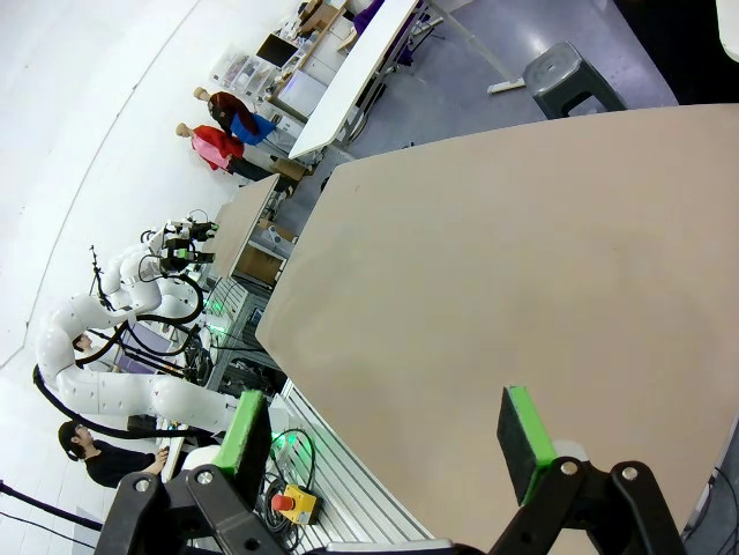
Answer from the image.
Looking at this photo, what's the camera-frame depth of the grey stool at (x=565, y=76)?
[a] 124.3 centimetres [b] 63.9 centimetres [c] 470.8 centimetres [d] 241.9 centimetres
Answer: [a] 124.3 centimetres
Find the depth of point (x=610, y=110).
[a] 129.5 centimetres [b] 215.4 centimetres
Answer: [a] 129.5 centimetres
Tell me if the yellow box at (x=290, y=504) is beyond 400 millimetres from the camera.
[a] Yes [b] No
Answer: [a] Yes
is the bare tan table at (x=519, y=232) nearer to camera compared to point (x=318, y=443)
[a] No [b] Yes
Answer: [b] Yes
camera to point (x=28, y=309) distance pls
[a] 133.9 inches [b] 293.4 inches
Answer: [a] 133.9 inches
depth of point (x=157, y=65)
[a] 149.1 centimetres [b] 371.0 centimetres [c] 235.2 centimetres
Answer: [b] 371.0 centimetres
